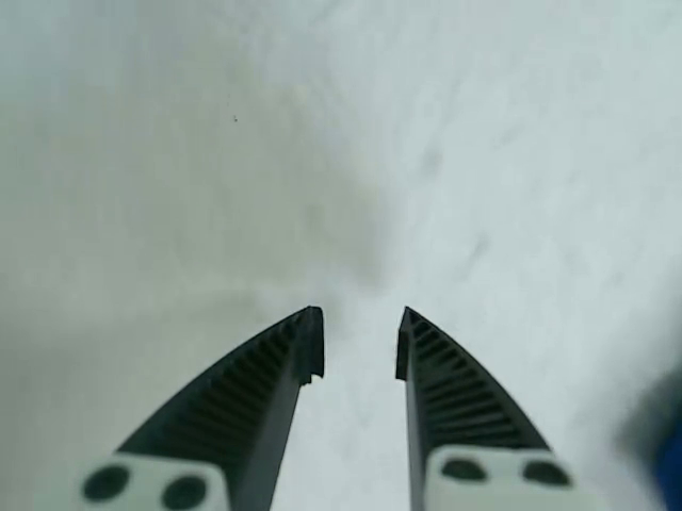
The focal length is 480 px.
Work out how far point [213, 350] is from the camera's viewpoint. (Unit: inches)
5.5 in.
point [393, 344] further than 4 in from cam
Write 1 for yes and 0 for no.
1
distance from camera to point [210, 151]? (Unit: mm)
Around 134 mm.
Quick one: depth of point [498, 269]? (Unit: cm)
About 14.7 cm.
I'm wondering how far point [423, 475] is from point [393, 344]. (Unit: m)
Around 0.068 m, point to point.
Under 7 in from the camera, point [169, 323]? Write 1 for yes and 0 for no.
1
